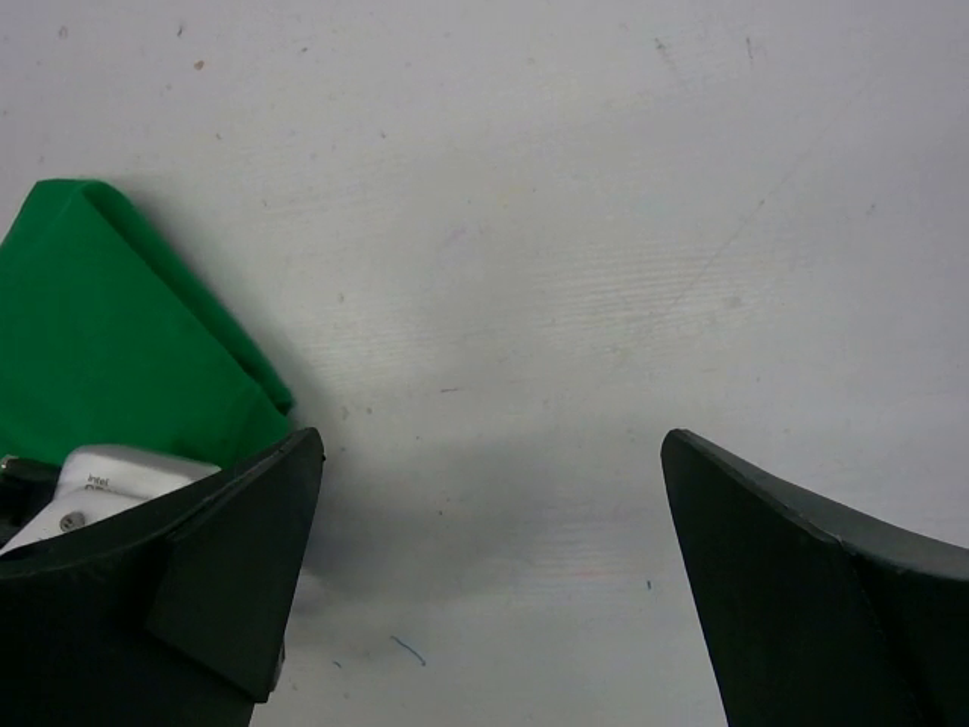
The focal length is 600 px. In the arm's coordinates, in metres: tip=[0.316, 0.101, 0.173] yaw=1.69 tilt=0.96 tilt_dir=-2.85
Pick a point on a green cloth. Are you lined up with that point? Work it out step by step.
Green cloth: pixel (123, 355)
Going straight down, the gripper lands at: (570, 427)
Offset right in the image ~ -0.228 m
Offset up in the image ~ 0.036 m
Image right, in the arm's axes = (cos(yaw), sin(yaw)) = (cos(1.69), sin(1.69)) = (-0.119, 0.993)
Image up, in the arm's axes = (-sin(yaw), cos(yaw)) = (-0.993, -0.119)
Move = offset right * image right + offset up * image up = -0.228 * (-0.119, 0.993) + 0.036 * (-0.993, -0.119) = (-0.009, -0.231) m
Goal = tip + move = (0.316, 0.101) + (-0.009, -0.231) = (0.307, -0.130) m
Length of the move = sqrt((-0.009)**2 + (-0.231)**2) = 0.231 m
Lined up (within 0.02 m)? 0.231 >= 0.02, so no
